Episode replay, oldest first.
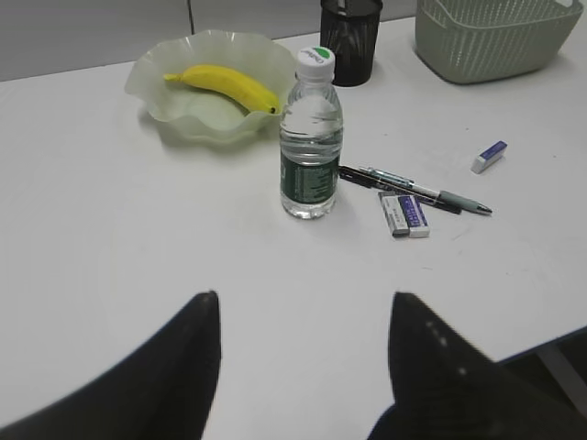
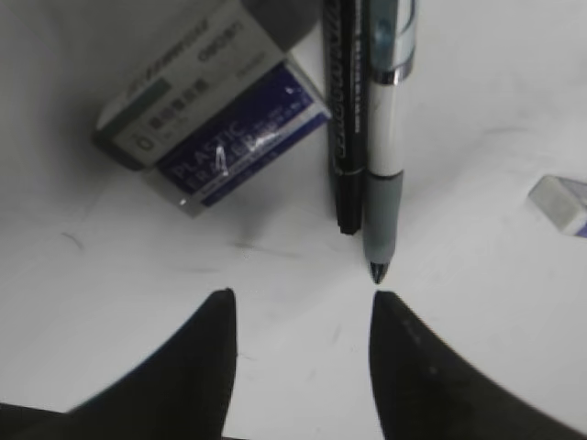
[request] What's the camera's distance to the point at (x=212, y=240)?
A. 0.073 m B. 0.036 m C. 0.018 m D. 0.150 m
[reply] D
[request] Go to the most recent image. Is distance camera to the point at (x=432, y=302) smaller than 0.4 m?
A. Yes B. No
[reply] A
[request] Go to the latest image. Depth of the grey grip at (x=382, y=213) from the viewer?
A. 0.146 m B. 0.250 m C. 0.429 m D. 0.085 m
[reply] A
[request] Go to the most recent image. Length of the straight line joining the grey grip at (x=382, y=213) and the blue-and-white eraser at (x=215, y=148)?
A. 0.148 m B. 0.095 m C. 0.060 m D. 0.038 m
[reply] C
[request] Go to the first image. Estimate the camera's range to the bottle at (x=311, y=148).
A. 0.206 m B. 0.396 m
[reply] B
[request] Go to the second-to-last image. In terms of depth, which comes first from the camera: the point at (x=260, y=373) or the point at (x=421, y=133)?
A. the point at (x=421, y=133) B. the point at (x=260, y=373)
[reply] B
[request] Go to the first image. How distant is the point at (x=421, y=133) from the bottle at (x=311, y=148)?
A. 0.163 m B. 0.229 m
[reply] B
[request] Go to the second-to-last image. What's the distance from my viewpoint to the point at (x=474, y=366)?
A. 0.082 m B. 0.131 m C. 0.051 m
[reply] A
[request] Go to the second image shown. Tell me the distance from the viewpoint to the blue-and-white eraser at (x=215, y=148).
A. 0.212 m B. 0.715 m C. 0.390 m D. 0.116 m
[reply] D
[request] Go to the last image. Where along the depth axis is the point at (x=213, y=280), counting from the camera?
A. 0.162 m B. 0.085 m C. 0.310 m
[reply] A
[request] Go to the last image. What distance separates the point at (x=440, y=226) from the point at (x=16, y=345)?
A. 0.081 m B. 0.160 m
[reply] B
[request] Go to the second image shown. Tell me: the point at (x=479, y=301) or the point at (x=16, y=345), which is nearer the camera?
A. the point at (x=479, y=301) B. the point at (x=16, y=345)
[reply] B
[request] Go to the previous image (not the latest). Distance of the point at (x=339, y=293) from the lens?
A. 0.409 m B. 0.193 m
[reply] A
